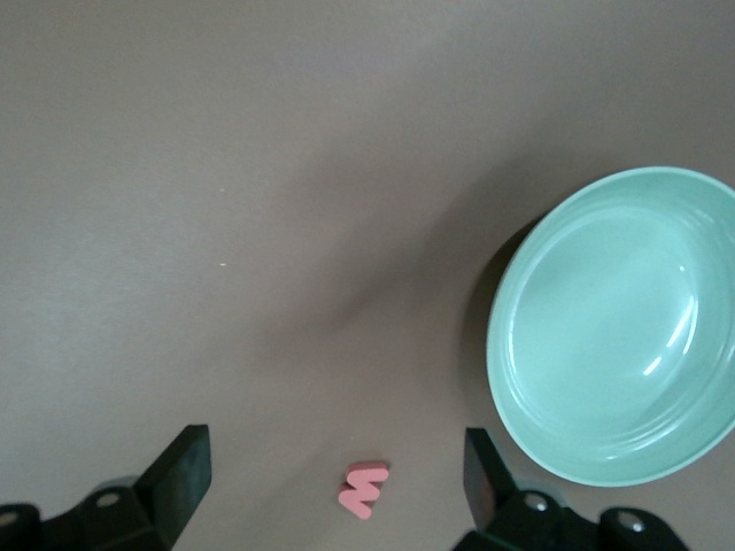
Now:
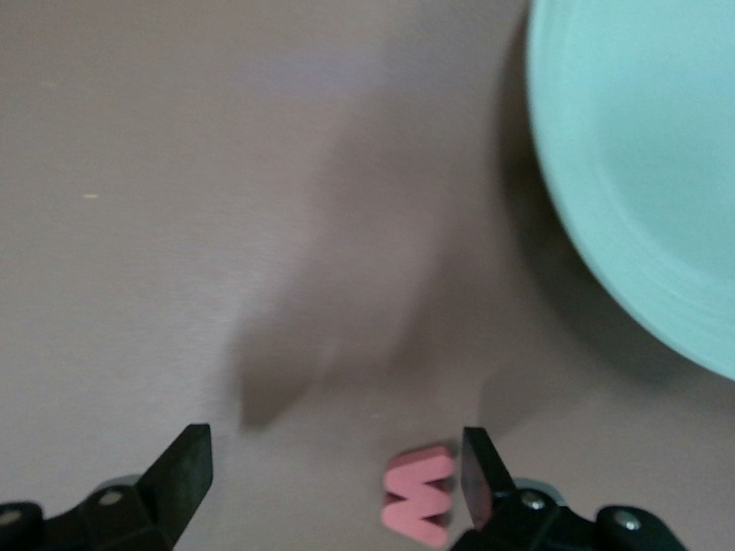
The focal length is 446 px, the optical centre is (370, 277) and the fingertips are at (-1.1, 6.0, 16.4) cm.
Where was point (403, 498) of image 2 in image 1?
[354, 488]
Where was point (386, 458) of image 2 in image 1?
[347, 463]
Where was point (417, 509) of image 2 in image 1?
[360, 495]
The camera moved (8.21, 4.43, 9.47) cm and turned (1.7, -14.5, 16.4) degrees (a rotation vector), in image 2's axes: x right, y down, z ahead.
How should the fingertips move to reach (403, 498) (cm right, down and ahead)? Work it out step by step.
Match in image 1: (354, 488)
Lens distortion: small
Without the rotation = (354, 488) rotated by (-1.7, 14.5, -16.4) degrees = (534, 492)
Disparity in x = 534 - 403 = 131 px
Pixels from centre = 534 - 370 = 164 px
Depth = (focal length * move right - pixels from centre * move ahead) / disparity = (446 * 8.21 - 164 * 9.47) / 131 = (3661.66 - 1553.08) / 131 = 2108.58 / 131 = 16.1 cm
Right of the camera = (x - centre x) * depth / focal length = (403 - 370) * 16.1 / 446 = 1.2 cm
Down from the camera = (y - centre y) * depth / focal length = (498 - 277) * 16.1 / 446 = 8.0 cm
From the fingertips = (right, down, depth) - fingertips = (1.2, 8.0, 16.1) - (-1.1, 6.0, 16.4) = (2.3, 2.0, -0.3) cm
Would the fingertips close on that exact spot? no
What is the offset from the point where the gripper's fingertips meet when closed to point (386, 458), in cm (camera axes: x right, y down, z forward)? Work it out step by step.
Match in image 1: (347, 463)
Lens distortion: small
Without the rotation = (347, 463) rotated by (-1.7, 14.5, -16.4) degrees = (519, 468)
Disparity in x = 519 - 386 = 133 px
Pixels from centre = 519 - 370 = 149 px
Depth = (focal length * move right - pixels from centre * move ahead) / disparity = (446 * 8.21 - 149 * 9.47) / 133 = (3661.66 - 1411.03) / 133 = 2250.63 / 133 = 16.9 cm
Right of the camera = (x - centre x) * depth / focal length = (386 - 370) * 16.9 / 446 = 0.6 cm
Down from the camera = (y - centre y) * depth / focal length = (458 - 277) * 16.9 / 446 = 6.9 cm
From the fingertips = (right, down, depth) - fingertips = (0.6, 6.9, 16.9) - (-1.1, 6.0, 16.4) = (1.7, 0.9, 0.5) cm
Would the fingertips close on that exact spot? maybe
